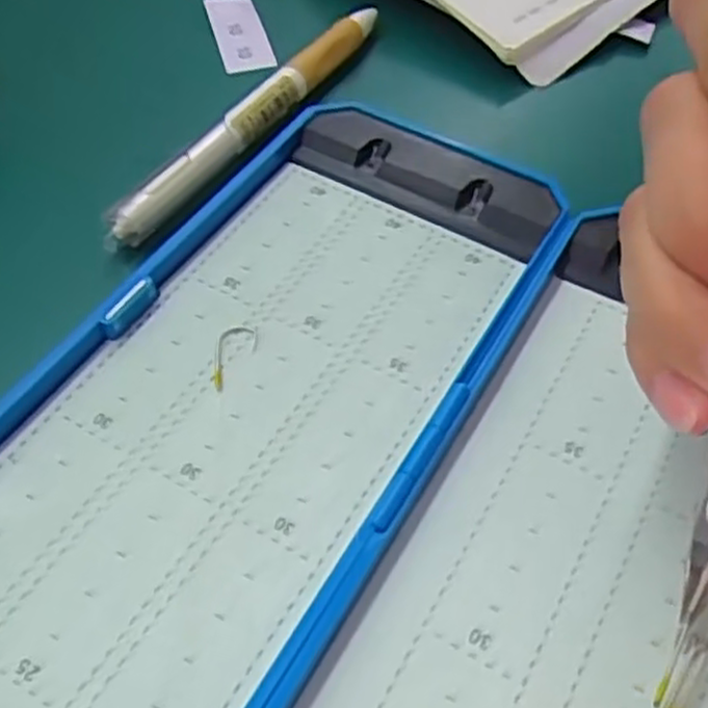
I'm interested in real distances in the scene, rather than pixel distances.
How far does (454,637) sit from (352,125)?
0.16 meters

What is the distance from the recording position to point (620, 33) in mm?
299

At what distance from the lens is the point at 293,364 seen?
0.20 m

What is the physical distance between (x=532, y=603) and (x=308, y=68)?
0.19 metres

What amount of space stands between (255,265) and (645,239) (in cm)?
11.0

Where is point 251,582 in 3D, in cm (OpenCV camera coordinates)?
(-2.2, 4.8, 16.7)

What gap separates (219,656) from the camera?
0.16m

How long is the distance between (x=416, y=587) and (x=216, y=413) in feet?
0.21

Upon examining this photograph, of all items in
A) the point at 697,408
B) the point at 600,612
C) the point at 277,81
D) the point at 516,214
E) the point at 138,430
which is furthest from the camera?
the point at 277,81

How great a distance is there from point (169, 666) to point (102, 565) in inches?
1.05

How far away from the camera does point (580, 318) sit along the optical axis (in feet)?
0.70

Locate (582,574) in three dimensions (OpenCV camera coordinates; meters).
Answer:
(0.049, 0.047, 0.170)

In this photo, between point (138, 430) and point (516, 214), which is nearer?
point (138, 430)

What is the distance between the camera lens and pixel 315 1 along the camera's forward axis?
344 millimetres

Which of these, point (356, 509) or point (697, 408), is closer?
point (697, 408)

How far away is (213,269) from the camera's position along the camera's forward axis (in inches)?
8.63

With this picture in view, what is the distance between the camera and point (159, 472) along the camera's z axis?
182mm

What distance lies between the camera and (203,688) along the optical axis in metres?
0.15

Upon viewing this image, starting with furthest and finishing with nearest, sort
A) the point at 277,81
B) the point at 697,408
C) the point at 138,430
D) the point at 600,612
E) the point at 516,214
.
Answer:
1. the point at 277,81
2. the point at 516,214
3. the point at 138,430
4. the point at 600,612
5. the point at 697,408

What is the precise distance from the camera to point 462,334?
209mm

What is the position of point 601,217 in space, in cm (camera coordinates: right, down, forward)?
(7.1, -3.9, 22.9)

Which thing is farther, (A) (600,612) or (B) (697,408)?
(A) (600,612)

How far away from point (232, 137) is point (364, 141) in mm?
41
